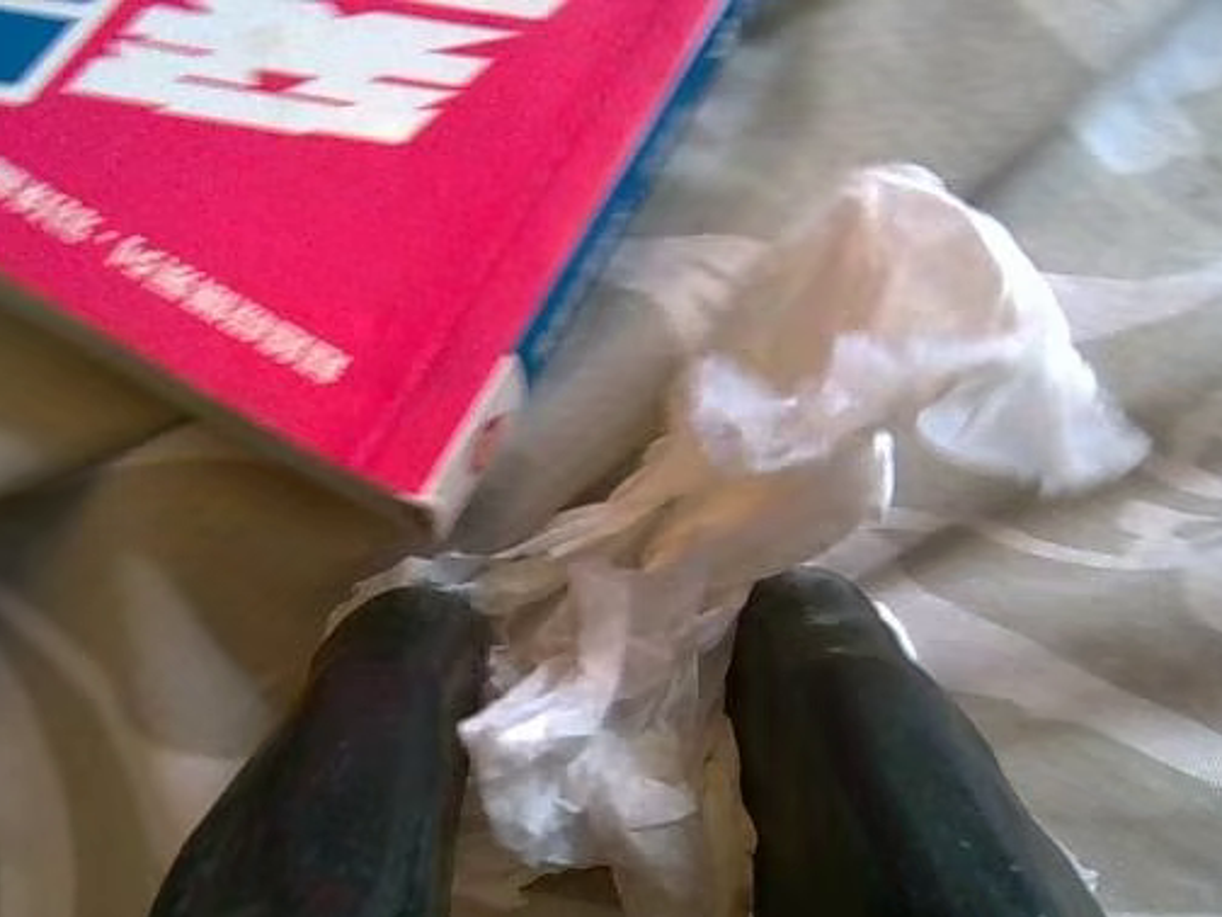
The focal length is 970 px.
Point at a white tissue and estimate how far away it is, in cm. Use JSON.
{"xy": [895, 316], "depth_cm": 9.0}
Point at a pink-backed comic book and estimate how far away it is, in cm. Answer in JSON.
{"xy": [335, 212], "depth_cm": 8.5}
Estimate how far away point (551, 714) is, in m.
0.08
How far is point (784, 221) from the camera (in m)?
0.10
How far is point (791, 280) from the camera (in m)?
0.10
